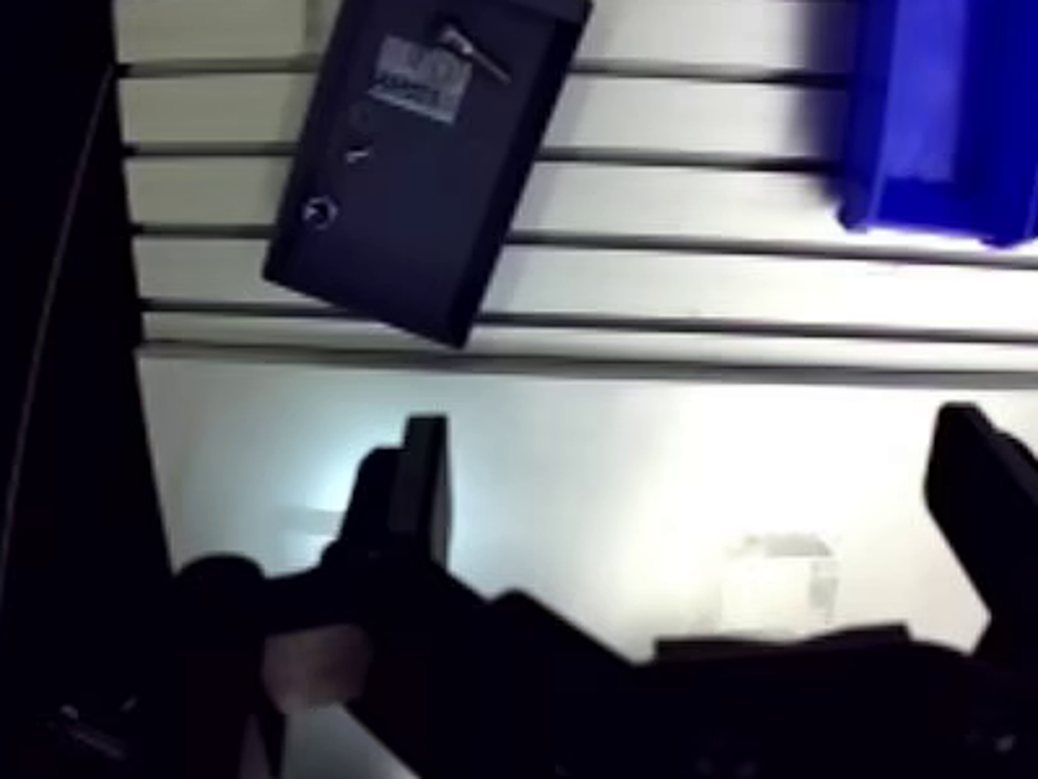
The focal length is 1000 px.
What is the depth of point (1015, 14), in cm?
48.5
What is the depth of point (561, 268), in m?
0.579
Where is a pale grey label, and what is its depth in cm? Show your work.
Position in the image: (419, 74)
Endpoints: (378, 64), (462, 92)
Apparent size = sqrt((462 - 378)^2 + (92 - 64)^2) = 89 px
Real size ≈ 4.9 cm
Distance = focal length * real size / apparent size = 1000 * 4.9 / 89 = 55.1 cm
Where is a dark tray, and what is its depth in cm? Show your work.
Position in the image: (424, 131)
Endpoints: (311, 98), (524, 173)
Apparent size = sqrt((524 - 311)^2 + (173 - 98)^2) = 226 px
Real size ≈ 12.5 cm
Distance = focal length * real size / apparent size = 1000 * 12.5 / 226 = 55.3 cm
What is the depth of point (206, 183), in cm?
57.4
